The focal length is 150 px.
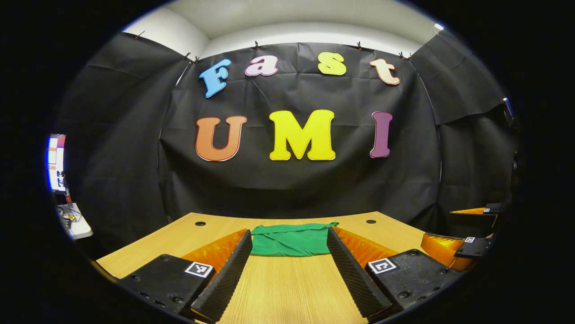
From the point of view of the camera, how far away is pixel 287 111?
27.12 inches

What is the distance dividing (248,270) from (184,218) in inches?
19.25

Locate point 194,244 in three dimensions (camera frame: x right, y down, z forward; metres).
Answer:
(-0.332, 0.327, 0.360)

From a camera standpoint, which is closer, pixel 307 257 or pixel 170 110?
pixel 307 257

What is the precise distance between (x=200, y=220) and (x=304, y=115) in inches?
30.97

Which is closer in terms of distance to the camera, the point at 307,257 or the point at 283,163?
the point at 307,257

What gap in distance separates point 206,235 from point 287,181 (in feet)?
1.525

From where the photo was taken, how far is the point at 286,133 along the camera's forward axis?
2.264 ft

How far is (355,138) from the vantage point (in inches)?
25.71

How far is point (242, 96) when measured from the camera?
69.9 centimetres

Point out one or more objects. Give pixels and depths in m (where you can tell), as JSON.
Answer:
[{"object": "green shirt", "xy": [289, 240], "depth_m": 0.467}, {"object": "lit screen", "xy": [56, 162]}, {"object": "wooden table", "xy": [287, 292]}]

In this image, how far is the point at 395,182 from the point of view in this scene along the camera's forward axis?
26.00 inches

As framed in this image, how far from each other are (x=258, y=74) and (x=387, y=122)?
80.3 cm

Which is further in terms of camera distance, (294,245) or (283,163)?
(283,163)

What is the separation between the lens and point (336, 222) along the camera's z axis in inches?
23.90

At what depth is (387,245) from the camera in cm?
33.4

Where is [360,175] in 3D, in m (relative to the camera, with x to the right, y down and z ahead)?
(0.390, 0.070, 0.686)

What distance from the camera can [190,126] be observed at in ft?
2.218
